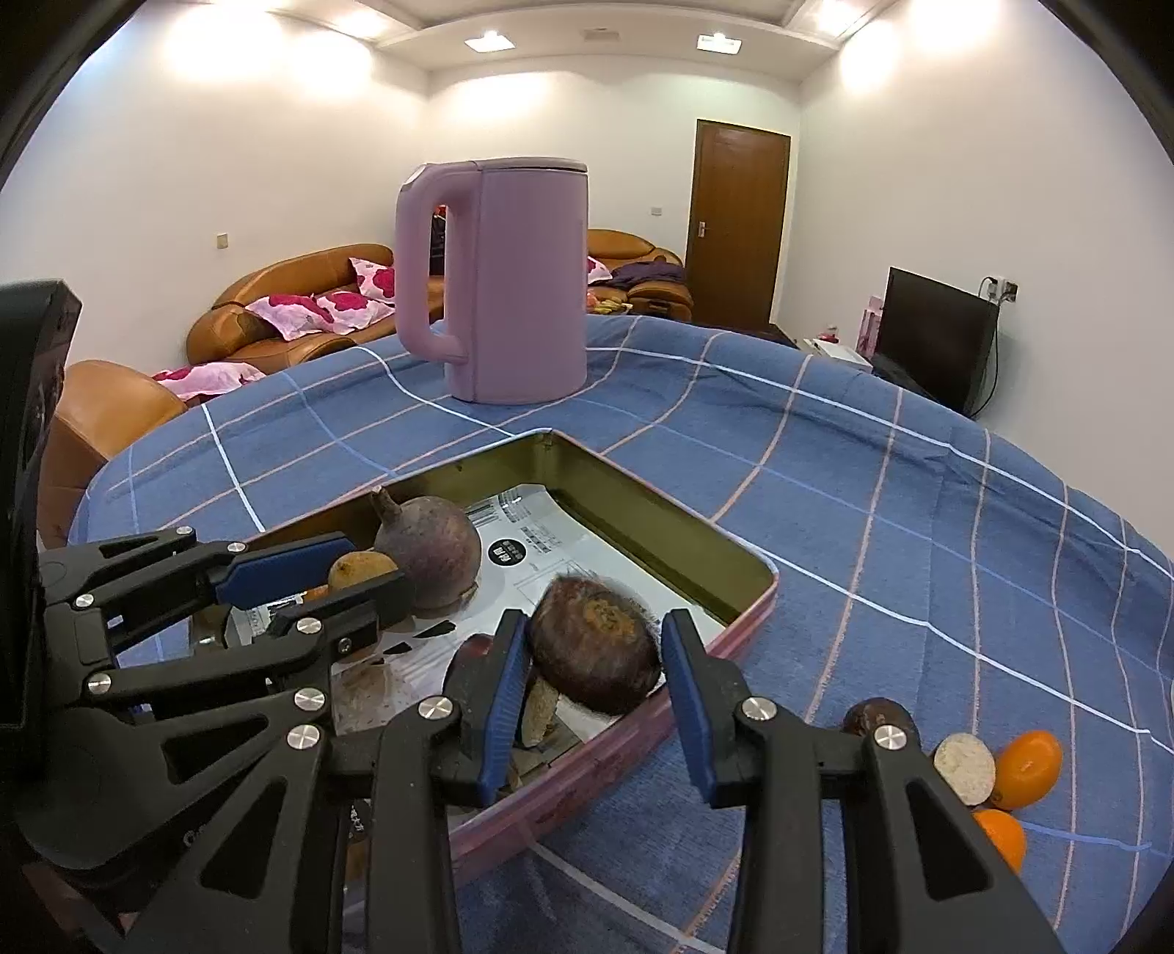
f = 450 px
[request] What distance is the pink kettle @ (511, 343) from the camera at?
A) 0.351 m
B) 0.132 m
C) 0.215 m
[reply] A) 0.351 m
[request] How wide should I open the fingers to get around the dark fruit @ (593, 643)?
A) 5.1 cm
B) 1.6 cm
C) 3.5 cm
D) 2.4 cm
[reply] C) 3.5 cm
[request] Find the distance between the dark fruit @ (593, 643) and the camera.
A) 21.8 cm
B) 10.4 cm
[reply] B) 10.4 cm
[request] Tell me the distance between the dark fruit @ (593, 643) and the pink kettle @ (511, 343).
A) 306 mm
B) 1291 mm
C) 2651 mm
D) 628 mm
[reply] A) 306 mm
